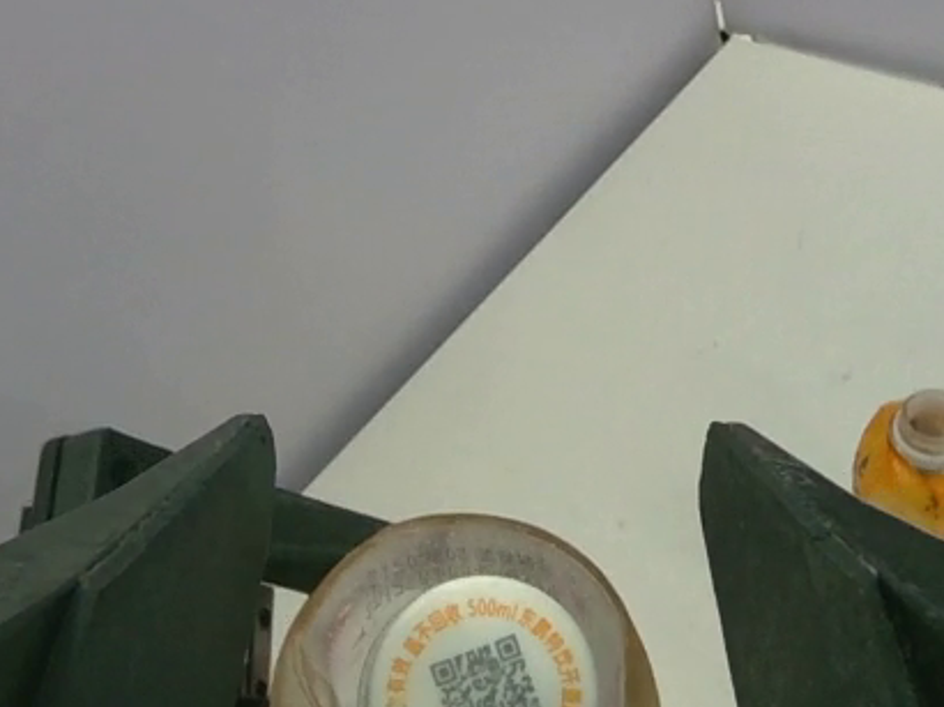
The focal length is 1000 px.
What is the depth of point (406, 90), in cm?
69.9
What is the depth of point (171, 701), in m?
0.10
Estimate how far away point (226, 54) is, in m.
0.59
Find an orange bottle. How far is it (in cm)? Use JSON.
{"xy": [922, 470], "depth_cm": 41.9}
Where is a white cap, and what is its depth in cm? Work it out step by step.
Pixel: (480, 689)
Edge pixels: (364, 700), (597, 700)
Size in pixels = 597 - 364 = 233 px
True size ≈ 3.0 cm
Distance = focal length * true size / size in pixels = 1000 * 3.0 / 233 = 12.9 cm
